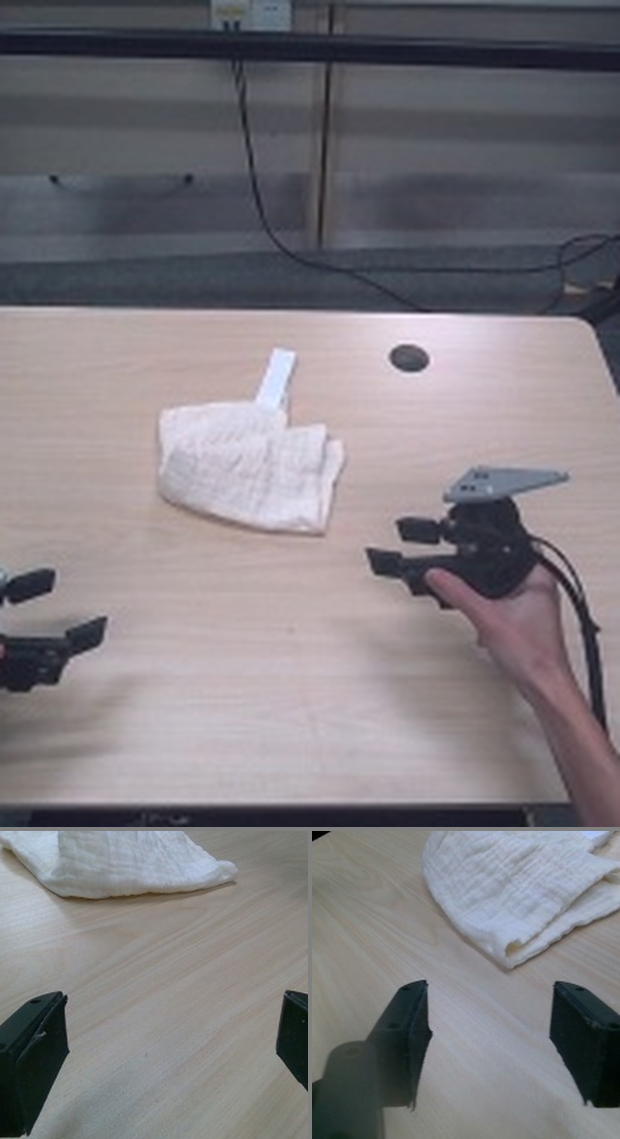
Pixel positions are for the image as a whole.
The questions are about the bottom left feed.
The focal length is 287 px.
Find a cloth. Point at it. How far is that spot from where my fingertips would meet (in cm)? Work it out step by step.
Where the fingertips would meet: pixel (169, 1006), depth ≈ 11.2 cm
Cloth: pixel (118, 860), depth ≈ 22.3 cm
Forward = object depth - fingertip depth = 22.3 - 11.2 = 11.1 cm
Right of the fingertips ≈ -3.0 cm
Down from the fingertips ≈ -10.7 cm
Total distance = sqrt(forward^2 + right^2 + down^2) = sqrt(11.1^2 + (-3.0)^2 + (-10.7)^2) = 15.7 cm
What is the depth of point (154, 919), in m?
0.231
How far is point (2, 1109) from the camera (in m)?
0.065
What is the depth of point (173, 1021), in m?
0.168
